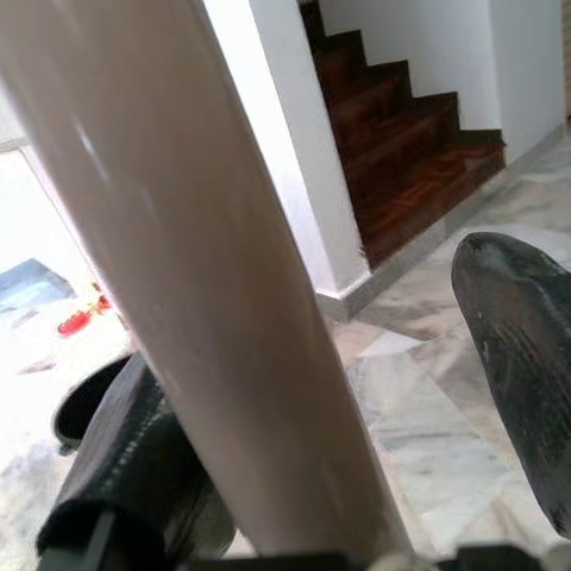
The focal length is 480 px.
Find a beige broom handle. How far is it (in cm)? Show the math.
Pixel: (175, 299)
Opposite edges: (118, 308), (285, 222)
Size in the image = √((285 − 118)² + (308 − 222)²) = 188 px
True size ≈ 2.6 cm
Distance from the camera = focal length × true size ÷ size in the image = 480 × 2.6 ÷ 188 = 6.6 cm
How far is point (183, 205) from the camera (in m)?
0.06
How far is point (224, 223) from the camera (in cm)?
6.0
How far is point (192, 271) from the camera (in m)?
0.06
